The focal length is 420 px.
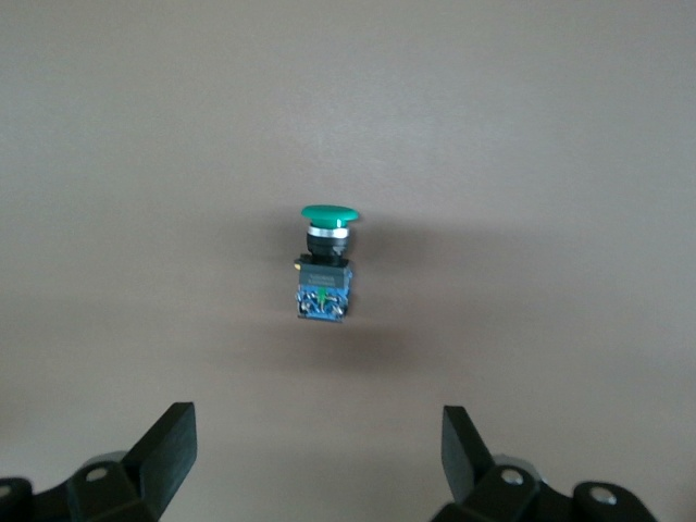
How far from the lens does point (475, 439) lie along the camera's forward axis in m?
0.123

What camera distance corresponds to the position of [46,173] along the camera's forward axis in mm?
323

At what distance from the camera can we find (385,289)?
1.035 ft

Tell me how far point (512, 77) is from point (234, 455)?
361 millimetres

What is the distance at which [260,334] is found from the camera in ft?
1.086

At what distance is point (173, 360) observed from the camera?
342mm

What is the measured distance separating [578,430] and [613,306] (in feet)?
0.330

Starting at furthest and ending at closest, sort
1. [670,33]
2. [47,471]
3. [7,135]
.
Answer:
[47,471] → [7,135] → [670,33]

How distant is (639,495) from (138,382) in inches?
16.22

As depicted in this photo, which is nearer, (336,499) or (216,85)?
(216,85)

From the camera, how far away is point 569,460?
327mm

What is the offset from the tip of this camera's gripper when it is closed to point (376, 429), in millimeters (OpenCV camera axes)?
(32, 74, 173)

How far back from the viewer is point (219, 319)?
33.2 centimetres

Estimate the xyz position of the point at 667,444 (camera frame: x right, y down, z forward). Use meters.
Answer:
(0.240, 0.138, 0.317)

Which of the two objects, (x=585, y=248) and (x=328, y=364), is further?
(x=328, y=364)

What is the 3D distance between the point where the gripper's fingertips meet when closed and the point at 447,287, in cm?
17.3

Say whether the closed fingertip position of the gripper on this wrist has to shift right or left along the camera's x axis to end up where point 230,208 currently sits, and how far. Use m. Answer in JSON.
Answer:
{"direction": "left", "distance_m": 0.080}

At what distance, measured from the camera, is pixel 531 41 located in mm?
275

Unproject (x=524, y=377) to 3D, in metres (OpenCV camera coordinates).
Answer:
(0.132, 0.087, 0.318)

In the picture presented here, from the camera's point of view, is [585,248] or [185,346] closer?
[585,248]

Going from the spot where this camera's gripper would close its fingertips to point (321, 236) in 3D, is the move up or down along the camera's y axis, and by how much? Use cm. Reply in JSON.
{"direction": "up", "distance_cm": 7.7}

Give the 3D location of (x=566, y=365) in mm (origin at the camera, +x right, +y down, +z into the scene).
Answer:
(161, 77, 313)

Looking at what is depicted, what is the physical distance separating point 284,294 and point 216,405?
4.45 inches

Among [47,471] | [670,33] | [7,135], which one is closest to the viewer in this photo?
[670,33]

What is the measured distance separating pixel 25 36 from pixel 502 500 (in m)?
0.408

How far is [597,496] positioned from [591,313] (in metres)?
0.241

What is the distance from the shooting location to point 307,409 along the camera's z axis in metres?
0.339
